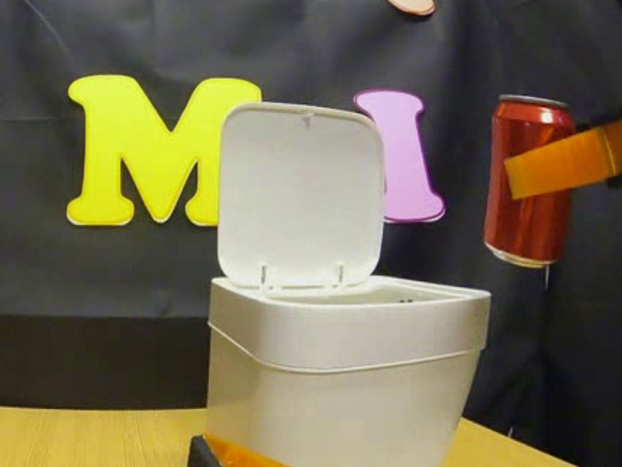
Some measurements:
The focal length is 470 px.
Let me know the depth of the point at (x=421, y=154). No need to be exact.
36 inches

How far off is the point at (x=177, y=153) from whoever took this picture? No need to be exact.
28 inches

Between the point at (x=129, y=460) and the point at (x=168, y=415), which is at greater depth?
the point at (x=168, y=415)

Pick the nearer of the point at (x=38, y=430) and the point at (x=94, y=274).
the point at (x=38, y=430)

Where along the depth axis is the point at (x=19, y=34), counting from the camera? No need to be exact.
24 inches

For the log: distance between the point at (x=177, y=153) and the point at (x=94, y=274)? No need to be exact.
10 inches

